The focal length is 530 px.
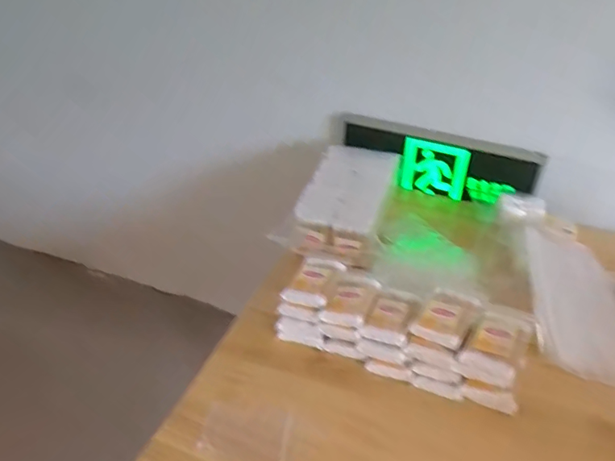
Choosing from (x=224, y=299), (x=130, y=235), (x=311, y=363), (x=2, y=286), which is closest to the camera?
(x=311, y=363)

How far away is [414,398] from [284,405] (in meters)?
0.152

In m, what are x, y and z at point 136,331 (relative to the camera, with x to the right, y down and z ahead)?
(-0.352, 0.209, 1.121)

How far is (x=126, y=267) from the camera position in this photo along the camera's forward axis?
1.031 metres

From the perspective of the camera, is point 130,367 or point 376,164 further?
point 130,367

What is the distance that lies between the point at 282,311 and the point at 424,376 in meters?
0.190

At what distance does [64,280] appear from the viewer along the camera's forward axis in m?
0.939

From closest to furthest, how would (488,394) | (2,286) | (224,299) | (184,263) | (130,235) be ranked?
(488,394) < (2,286) < (130,235) < (184,263) < (224,299)

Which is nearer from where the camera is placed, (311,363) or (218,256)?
(311,363)

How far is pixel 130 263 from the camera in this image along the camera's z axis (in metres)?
1.028

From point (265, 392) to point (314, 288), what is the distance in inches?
5.32

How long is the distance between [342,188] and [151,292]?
532 millimetres

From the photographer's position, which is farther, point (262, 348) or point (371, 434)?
point (262, 348)

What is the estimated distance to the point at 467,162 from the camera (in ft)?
2.742

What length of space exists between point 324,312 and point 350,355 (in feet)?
0.213

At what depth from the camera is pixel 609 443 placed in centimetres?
57.6

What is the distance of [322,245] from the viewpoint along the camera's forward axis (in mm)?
748

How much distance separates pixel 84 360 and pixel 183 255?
0.270 metres

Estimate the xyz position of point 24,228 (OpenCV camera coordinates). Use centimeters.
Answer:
(-39.4, -0.3, 76.9)

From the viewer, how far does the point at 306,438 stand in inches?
22.68

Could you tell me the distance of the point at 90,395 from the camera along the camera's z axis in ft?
3.579

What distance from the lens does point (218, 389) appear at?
622mm

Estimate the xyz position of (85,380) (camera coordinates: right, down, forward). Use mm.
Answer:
(-434, 295, 1069)
